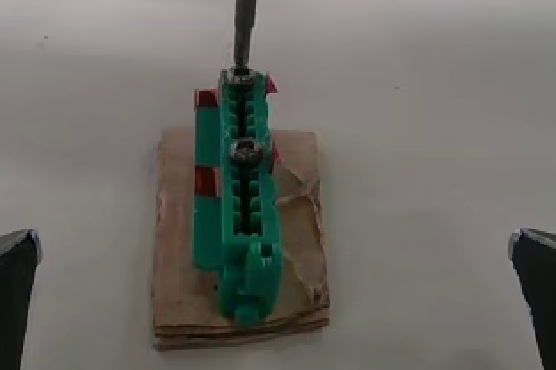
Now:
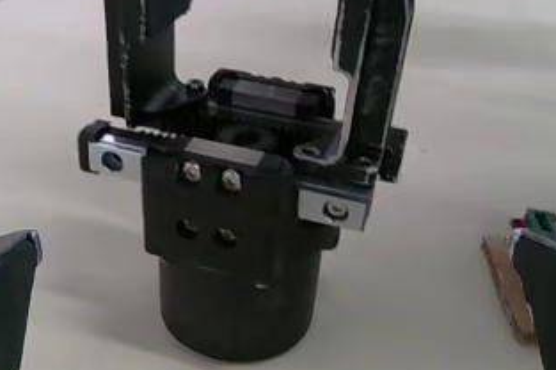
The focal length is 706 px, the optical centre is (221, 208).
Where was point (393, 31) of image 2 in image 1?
moved
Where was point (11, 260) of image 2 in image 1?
on the gripper
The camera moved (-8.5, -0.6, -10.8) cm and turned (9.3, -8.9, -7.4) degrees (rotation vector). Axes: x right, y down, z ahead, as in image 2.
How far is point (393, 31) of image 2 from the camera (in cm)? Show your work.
Same point in image 1: it moved, so can't triangulate
Depth ≈ 14.6 cm
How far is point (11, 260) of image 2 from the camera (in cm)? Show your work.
Same point in image 1: it moves with the camera, so can't triangulate
Depth ≈ 9.1 cm
